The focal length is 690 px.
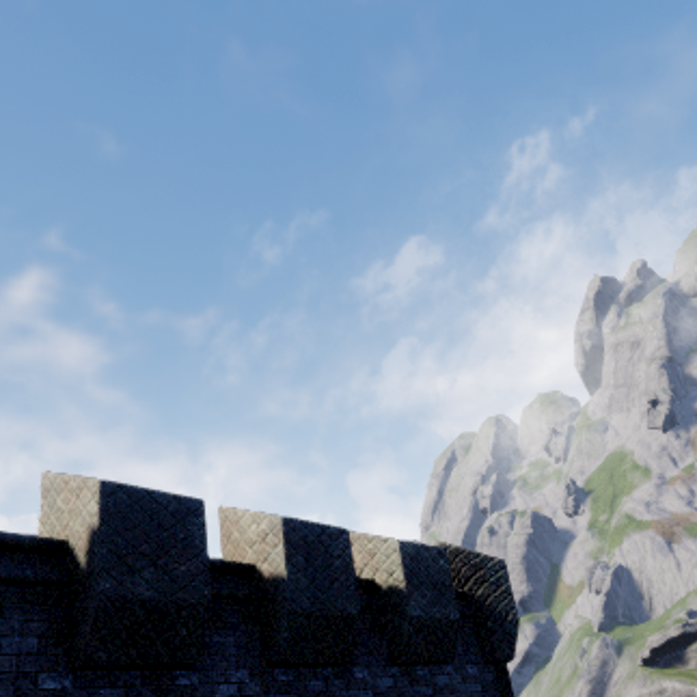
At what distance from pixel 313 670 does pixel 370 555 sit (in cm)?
239

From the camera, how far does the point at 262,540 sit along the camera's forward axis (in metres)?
8.62

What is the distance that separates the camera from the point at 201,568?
23.7 ft

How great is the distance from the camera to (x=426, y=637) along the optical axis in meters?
9.88

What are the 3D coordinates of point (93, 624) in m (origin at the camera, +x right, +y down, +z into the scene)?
(-2.40, 2.64, 6.11)

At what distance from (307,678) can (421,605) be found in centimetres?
236

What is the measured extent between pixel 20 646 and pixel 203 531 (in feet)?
7.17

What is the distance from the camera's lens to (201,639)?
696 centimetres

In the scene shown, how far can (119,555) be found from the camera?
6534 mm

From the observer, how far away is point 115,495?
684 cm

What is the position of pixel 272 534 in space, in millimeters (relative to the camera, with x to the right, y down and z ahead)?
(-982, 2450, 8534)

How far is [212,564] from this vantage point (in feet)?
26.3

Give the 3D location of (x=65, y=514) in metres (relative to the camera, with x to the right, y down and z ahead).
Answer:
(-2.98, 1.81, 7.00)

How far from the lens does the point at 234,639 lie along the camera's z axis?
25.3 ft

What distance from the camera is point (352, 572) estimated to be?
910cm

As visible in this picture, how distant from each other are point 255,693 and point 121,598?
233 cm

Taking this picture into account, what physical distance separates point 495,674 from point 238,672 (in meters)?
5.98
